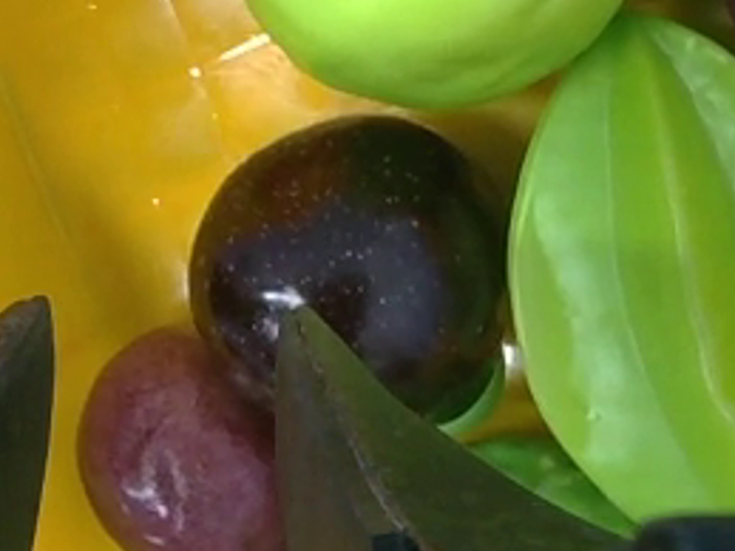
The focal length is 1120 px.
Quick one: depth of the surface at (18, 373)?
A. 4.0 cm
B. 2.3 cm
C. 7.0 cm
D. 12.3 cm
D.
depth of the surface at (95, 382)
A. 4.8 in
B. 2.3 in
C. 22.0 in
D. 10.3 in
D.
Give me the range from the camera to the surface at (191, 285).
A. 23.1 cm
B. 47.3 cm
A.
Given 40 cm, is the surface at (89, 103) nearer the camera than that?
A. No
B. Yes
B.
